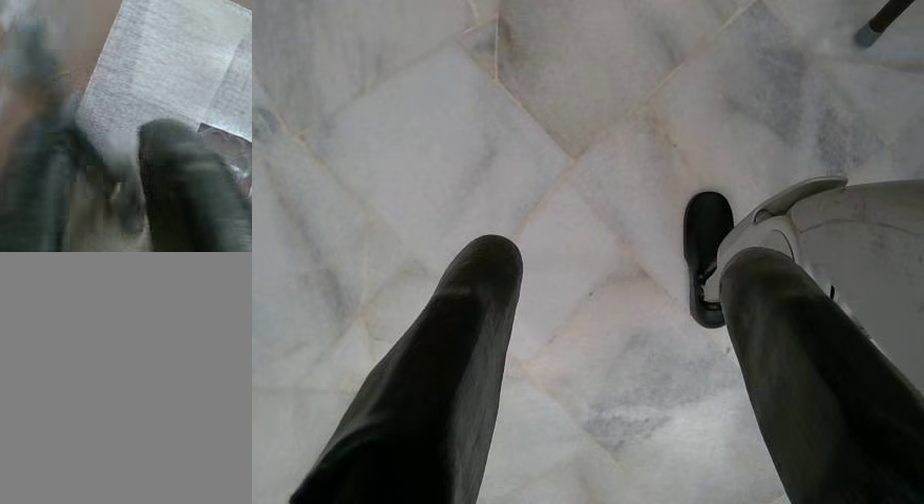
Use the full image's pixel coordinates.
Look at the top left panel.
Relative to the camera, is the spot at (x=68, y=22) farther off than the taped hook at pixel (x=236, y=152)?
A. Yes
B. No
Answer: B
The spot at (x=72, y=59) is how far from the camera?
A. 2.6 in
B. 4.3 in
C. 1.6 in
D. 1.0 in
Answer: B
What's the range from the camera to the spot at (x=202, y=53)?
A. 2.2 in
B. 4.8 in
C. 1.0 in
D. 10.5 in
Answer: B
